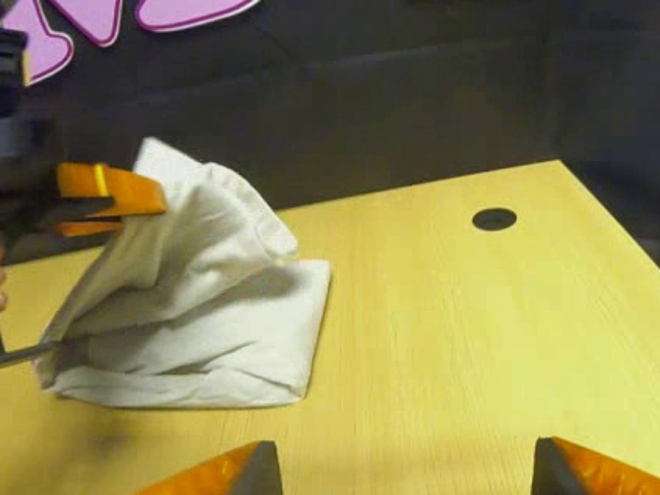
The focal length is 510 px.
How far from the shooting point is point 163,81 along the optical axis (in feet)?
1.87

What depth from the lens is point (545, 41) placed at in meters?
0.54

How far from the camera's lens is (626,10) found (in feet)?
1.60

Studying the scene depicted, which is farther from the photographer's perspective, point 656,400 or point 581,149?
point 581,149

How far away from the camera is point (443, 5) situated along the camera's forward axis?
50.7 cm

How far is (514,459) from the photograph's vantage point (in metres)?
0.30

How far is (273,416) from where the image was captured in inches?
15.88

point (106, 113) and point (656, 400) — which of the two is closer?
point (656, 400)

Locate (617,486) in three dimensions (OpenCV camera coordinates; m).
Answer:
(0.070, 0.070, 0.098)

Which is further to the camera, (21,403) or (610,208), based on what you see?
(610,208)

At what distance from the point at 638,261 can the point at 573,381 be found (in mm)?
194

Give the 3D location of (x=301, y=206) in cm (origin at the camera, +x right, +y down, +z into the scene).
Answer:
(-4.2, -6.8, 73.5)

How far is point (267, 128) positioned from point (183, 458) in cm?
45.4

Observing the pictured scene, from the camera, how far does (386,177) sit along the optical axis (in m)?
0.69

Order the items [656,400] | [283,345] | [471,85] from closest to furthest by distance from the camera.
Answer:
[656,400] → [283,345] → [471,85]

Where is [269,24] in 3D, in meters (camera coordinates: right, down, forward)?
(-0.077, -0.290, 0.523)

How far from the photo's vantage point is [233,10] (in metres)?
0.51

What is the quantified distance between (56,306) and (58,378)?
248 mm

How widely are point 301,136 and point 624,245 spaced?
1.402 feet

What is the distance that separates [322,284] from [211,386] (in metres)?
0.17

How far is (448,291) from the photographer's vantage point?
493 millimetres

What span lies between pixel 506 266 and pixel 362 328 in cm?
17.0

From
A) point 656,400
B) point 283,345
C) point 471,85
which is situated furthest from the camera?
point 471,85
